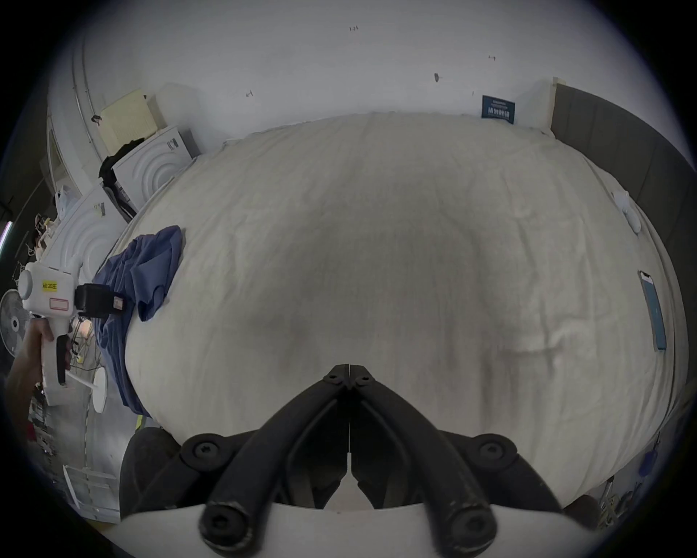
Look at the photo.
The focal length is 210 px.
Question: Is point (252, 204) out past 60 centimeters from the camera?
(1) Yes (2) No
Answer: (2) No

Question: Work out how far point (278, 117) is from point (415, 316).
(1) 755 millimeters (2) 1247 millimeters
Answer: (2) 1247 millimeters

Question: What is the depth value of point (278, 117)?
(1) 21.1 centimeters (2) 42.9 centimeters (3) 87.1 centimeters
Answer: (3) 87.1 centimeters

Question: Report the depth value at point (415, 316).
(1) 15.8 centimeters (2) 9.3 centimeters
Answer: (1) 15.8 centimeters

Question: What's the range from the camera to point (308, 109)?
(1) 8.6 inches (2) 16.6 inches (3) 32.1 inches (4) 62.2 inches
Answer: (3) 32.1 inches

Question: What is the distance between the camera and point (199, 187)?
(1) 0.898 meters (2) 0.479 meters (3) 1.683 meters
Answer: (2) 0.479 meters

